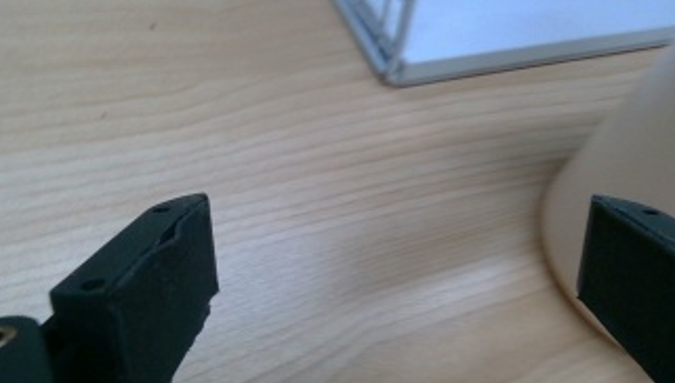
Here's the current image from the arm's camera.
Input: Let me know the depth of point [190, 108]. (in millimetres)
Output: 181 mm
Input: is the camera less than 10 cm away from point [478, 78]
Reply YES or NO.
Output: NO
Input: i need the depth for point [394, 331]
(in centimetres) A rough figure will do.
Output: 14 cm
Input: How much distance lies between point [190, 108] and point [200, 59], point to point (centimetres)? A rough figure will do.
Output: 3 cm
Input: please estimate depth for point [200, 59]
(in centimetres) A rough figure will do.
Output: 20 cm
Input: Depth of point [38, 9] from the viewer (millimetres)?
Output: 204 mm
